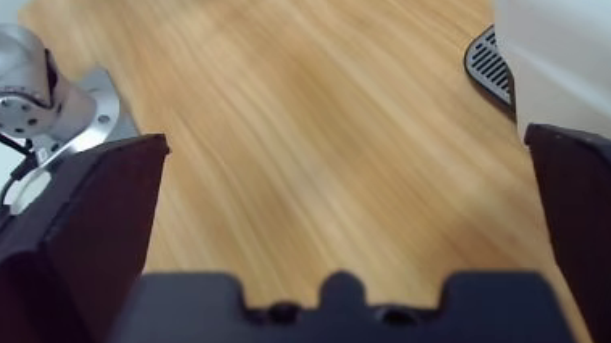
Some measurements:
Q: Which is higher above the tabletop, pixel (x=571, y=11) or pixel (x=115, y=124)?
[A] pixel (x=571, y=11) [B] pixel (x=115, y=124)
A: A
